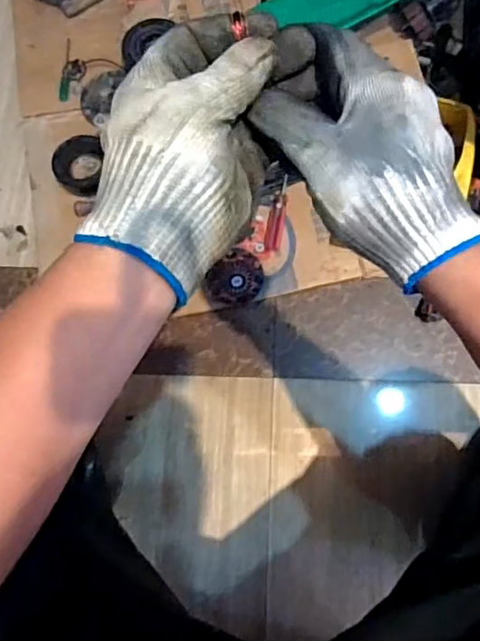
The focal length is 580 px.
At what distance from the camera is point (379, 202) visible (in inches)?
10.47

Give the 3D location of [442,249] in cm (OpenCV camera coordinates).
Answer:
(9.6, -3.4, 26.5)

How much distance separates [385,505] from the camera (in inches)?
29.87

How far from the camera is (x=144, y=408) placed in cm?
81.2

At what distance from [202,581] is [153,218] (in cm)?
62.6

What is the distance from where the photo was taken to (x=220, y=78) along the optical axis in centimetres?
26.7

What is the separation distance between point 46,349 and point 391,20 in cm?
89.3

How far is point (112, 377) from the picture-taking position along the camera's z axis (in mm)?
283

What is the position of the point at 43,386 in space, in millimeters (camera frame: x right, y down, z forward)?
(-84, 27, 258)

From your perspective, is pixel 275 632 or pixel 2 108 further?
pixel 2 108

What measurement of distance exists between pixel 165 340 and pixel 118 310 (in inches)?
21.95

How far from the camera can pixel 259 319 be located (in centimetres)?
82.2

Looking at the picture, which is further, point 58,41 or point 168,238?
point 58,41

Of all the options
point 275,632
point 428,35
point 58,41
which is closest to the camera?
point 275,632

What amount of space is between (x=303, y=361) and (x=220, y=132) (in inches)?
23.06

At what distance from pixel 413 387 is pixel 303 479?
19.7 cm

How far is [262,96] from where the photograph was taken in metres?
0.293

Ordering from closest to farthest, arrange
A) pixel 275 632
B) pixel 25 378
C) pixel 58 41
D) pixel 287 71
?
pixel 25 378, pixel 287 71, pixel 275 632, pixel 58 41

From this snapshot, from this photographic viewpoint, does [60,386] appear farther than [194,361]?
No

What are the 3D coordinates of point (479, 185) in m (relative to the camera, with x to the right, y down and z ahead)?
(0.352, -0.198, 0.809)

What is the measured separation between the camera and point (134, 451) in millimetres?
795

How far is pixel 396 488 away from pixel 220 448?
0.238 m

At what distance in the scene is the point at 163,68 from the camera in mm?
279
